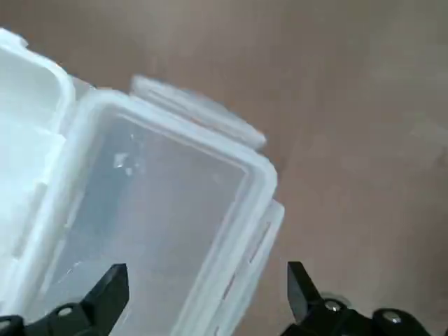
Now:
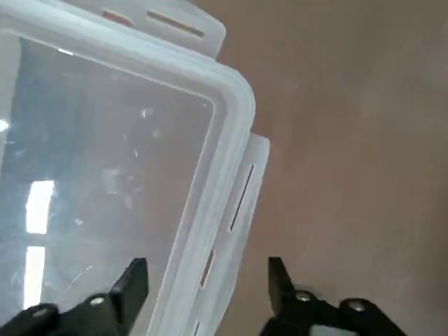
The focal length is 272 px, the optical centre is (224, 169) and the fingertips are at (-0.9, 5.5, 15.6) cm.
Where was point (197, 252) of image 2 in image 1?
[221, 274]
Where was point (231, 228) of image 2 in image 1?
[251, 260]
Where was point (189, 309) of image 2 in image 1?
[211, 316]
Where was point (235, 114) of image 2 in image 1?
[261, 186]
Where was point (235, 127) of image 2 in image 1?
[260, 194]
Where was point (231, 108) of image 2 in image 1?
[258, 181]
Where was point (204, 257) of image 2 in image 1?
[227, 278]
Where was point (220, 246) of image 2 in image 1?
[241, 270]
